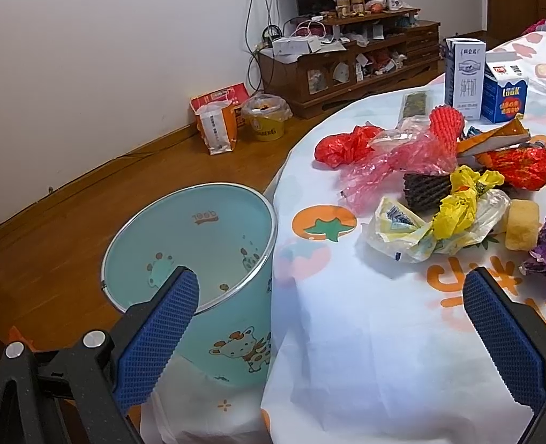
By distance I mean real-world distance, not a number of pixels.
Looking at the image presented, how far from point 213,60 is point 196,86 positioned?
20.1cm

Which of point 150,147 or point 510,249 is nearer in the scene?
point 510,249

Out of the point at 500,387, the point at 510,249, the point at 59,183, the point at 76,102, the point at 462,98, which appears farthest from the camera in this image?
the point at 59,183

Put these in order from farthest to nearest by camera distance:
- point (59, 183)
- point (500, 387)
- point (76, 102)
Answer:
point (59, 183) → point (76, 102) → point (500, 387)

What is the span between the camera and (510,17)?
2620 millimetres

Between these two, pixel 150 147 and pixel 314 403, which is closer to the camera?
pixel 314 403

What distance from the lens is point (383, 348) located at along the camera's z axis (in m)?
0.217

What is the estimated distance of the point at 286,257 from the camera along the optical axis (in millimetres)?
313

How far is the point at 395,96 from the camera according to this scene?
541 mm

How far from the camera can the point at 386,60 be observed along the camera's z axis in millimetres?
2087

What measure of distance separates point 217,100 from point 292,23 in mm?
765

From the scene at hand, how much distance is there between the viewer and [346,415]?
19.4 cm

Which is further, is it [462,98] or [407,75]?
[407,75]

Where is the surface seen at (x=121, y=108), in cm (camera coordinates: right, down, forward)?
(-95.3, -64.9, 179.8)

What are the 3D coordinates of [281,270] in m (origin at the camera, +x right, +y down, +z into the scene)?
(0.007, 0.046, 0.310)

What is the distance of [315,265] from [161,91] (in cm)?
193.4

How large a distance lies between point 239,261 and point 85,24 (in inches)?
70.06

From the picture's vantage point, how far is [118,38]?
156.3cm

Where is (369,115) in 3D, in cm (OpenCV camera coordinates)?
(15.3, -17.2, 49.7)

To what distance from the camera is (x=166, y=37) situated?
66.87 inches

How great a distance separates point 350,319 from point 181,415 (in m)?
0.342

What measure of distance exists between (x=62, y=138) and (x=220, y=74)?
1113 mm

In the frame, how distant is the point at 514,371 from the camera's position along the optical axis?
0.064m
